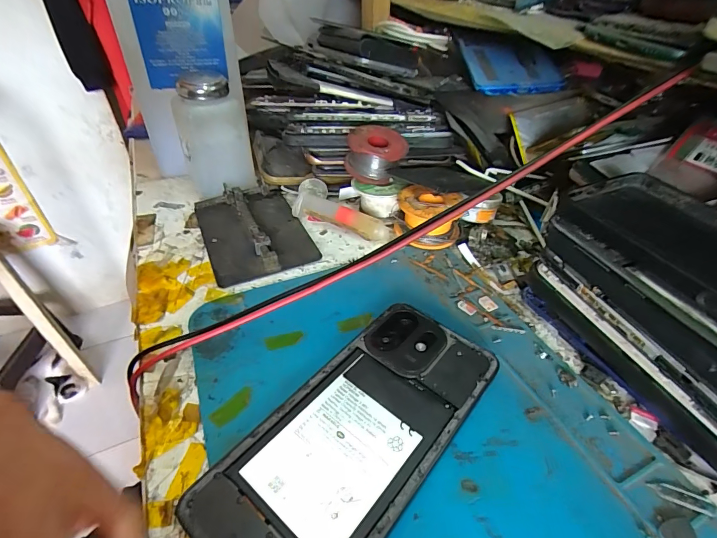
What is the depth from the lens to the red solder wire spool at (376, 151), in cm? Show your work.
Edge pixels: (345, 156), (405, 156)
Actual span parallel to the image plane ~ 5.3 cm
Span in the image = 405 - 345 = 60 px
Focal length ~ 390 px
Depth = focal length * actual span / span in the image = 390 * 5.3 / 60 = 34.5 cm
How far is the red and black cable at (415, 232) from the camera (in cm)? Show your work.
Edge pixels: (132, 401), (686, 68)
Actual span parallel to the image plane ~ 36.0 cm
Span in the image = sqrt((686 - 132)**2 + (401 - 68)**2) = 646 px
Depth = focal length * actual span / span in the image = 390 * 36.0 / 646 = 21.7 cm
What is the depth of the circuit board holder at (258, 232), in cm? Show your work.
Edge pixels: (213, 273), (314, 242)
Actual span parallel to the image plane ~ 8.8 cm
Span in the image = sqrt((314 - 213)**2 + (273 - 242)**2) = 106 px
Depth = focal length * actual span / span in the image = 390 * 8.8 / 106 = 32.4 cm
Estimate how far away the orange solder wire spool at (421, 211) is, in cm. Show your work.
Edge pixels: (393, 227), (459, 227)
Actual span parallel to the image plane ~ 5.3 cm
Span in the image = 459 - 393 = 66 px
Depth = focal length * actual span / span in the image = 390 * 5.3 / 66 = 31.3 cm
